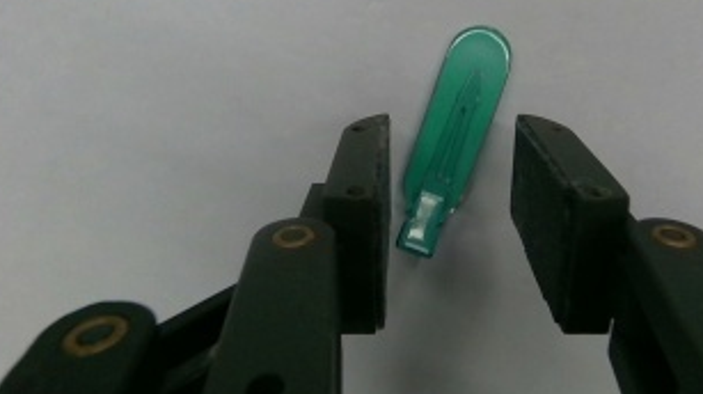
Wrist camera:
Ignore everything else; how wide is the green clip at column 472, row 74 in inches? 0.6 inches
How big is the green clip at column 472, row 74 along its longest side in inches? 2.2 inches
